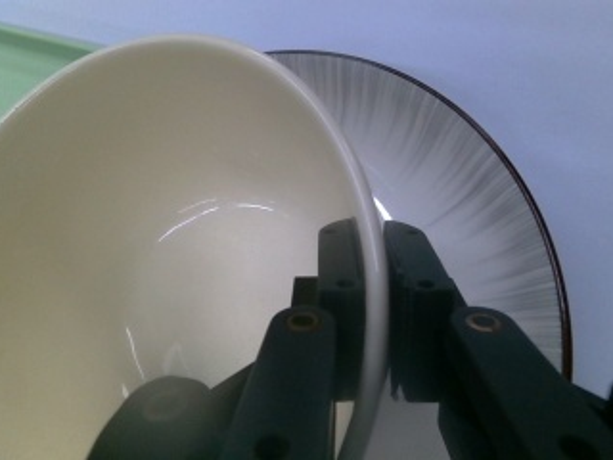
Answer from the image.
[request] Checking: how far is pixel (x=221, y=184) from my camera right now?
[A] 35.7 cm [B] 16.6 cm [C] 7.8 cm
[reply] B
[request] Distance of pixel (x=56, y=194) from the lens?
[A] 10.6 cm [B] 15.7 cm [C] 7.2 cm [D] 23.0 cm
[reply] B
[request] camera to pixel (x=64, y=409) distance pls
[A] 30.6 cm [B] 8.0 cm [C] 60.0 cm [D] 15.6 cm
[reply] D
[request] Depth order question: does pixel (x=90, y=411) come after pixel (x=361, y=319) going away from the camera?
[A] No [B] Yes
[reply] B
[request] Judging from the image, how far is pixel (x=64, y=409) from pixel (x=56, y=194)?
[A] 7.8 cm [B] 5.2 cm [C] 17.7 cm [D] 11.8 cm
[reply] A
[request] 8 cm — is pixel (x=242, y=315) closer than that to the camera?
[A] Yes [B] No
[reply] B
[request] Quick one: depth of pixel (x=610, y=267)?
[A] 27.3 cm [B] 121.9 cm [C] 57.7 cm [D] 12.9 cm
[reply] D
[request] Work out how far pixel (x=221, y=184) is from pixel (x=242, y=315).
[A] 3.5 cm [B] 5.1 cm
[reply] B
